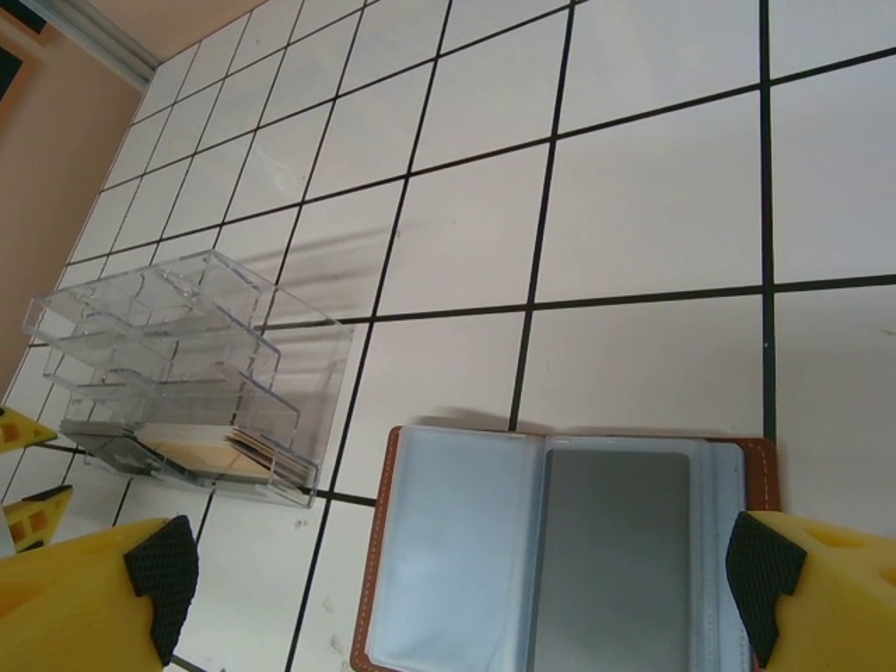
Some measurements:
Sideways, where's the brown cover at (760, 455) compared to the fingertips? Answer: right: 10.4 cm
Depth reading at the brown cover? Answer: 18.6 cm
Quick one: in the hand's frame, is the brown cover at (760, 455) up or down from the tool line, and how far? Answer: down: 4.5 cm
